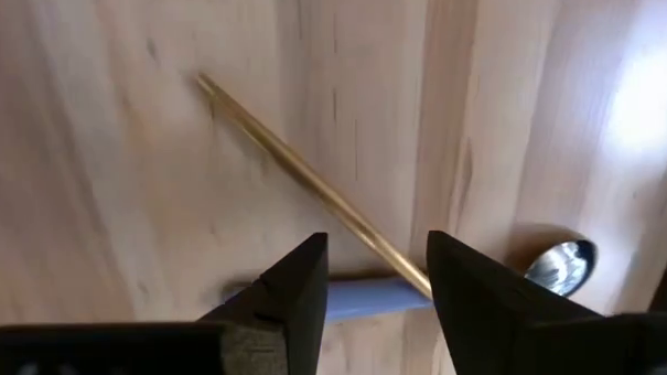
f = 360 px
Question: Which is at a greater distance from the camera, the surface at (x=249, y=174) or the surface at (x=615, y=158)? Tell me briefly.
Answer: Looks like the surface at (x=615, y=158).

Question: Looking at this photo, what's the depth of the shiny bowl at (x=562, y=266) (inches)? A rough figure will do. Tell me briefly.
Answer: Its depth is about 7 inches.

Question: Can you tell me which is farther away, the surface at (x=316, y=57) or the surface at (x=547, y=156)? Tell me briefly.
Answer: The surface at (x=547, y=156) is more distant.

Question: Say whether the purple-blue handle at (x=362, y=299) is located less than 10 inches from the camera that shot this.
Answer: yes

Question: Determine whether the surface at (x=378, y=246) is positioned farther from the camera than the surface at (x=396, y=349).
Answer: no

Question: camera to the surface at (x=441, y=167) distance pls
Report lengths in inches. A rough figure will do. Tell me briefly.
Answer: 5 inches or so.

Question: Can you estimate how far the shiny bowl at (x=562, y=266) is from the surface at (x=441, y=167) (inches)? A rough figure will do. Tell me briefly.
Answer: Around 3 inches, point to point.

Question: Roughly how far is the surface at (x=316, y=57) from the purple-blue handle at (x=362, y=299) in the actual scene (inches)? A rough figure will do. Tell me briefly.
Answer: Approximately 4 inches.

